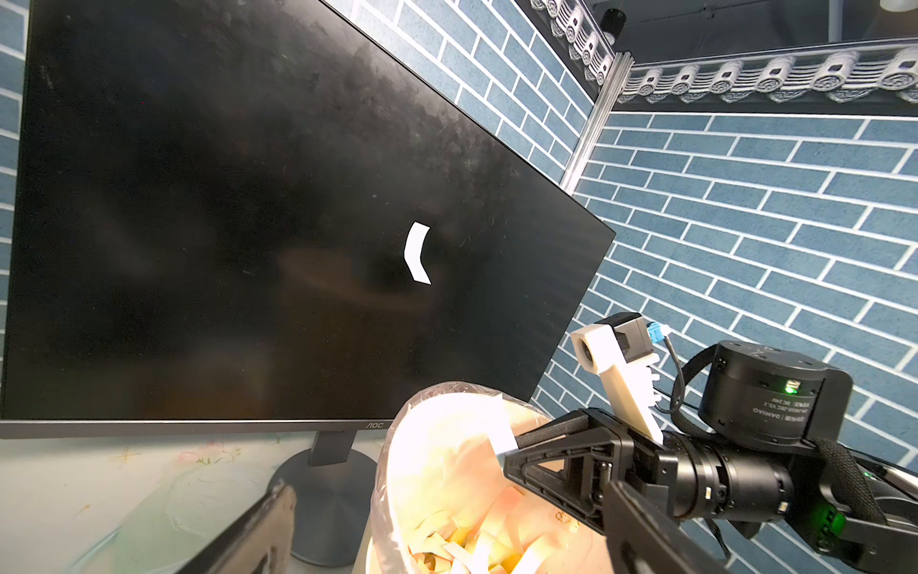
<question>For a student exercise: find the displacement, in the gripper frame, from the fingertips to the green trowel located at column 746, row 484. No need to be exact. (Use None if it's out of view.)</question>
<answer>None</answer>
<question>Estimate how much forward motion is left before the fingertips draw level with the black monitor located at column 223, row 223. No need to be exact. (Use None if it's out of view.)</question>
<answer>~8in.</answer>
